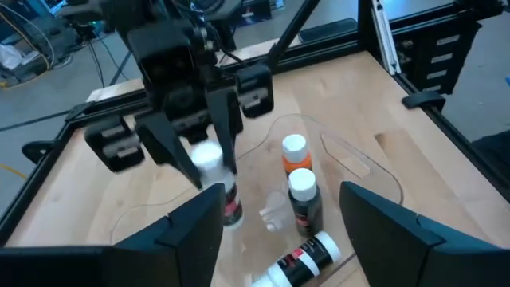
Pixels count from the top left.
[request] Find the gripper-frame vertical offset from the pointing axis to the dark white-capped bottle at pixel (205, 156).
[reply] 23 mm down.
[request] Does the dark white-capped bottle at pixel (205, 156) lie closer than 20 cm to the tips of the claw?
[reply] Yes.
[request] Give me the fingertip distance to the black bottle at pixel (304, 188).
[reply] Around 143 mm.
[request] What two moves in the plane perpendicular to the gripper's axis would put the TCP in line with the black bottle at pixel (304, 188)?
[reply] 34 mm right; 67 mm down.
